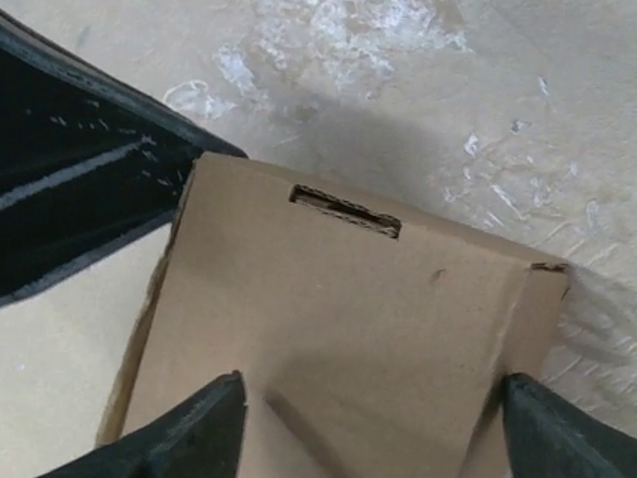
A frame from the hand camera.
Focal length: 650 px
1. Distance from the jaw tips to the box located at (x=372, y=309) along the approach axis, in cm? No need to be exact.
1
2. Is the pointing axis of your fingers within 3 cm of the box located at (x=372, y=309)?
yes
